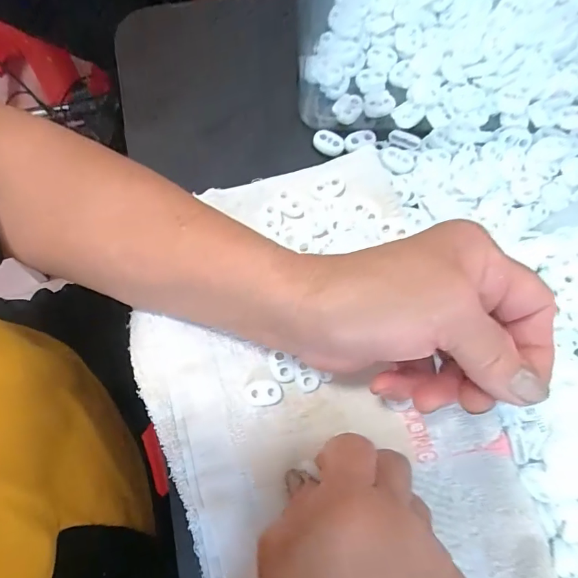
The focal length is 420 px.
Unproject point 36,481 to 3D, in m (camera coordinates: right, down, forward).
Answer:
(-0.142, 0.108, 0.197)

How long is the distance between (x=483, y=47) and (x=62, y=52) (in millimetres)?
725

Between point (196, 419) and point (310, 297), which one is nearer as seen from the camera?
point (310, 297)

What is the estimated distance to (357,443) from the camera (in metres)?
0.197

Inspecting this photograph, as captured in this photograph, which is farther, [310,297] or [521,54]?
[521,54]

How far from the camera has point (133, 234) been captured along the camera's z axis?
21.1 centimetres

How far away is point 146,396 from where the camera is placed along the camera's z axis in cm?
24.2

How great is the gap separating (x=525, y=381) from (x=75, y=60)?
886 millimetres

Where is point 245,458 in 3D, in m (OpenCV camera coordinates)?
(-0.027, 0.103, 0.233)

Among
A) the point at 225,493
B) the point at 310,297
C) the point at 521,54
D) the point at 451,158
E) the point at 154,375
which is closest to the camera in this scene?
the point at 310,297

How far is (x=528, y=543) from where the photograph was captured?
24.2 centimetres

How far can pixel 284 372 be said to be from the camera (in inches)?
10.05

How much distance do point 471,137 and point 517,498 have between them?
0.238m

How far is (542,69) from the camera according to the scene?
0.366m

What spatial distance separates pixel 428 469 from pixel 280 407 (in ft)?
0.318

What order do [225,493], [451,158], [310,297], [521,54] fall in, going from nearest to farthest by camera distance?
[310,297], [225,493], [451,158], [521,54]

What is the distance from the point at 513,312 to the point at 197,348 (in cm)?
16.4

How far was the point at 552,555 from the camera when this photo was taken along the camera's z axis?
236mm

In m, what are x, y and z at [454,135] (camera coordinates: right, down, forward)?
(0.106, -0.098, 0.335)

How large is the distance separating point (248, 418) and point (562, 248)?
0.223 metres

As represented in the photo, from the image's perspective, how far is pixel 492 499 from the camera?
0.253m

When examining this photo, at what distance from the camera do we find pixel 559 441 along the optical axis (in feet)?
0.833

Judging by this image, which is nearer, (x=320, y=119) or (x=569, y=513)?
(x=569, y=513)
